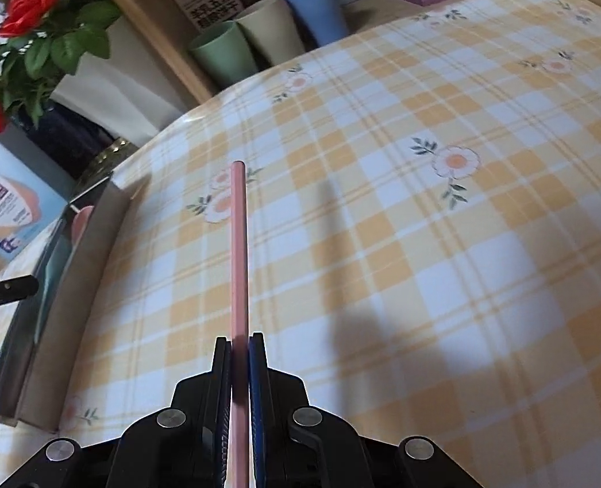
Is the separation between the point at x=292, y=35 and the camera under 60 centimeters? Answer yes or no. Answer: yes
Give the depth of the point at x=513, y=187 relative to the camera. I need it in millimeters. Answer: Maybe 171 millimeters.
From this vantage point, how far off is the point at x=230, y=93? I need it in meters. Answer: Roughly 0.40 meters from the viewpoint.
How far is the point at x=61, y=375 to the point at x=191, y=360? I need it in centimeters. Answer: Roughly 13 centimeters in a straight line.
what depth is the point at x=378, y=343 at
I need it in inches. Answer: Roughly 6 inches from the viewpoint.
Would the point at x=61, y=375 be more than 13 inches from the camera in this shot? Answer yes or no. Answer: no
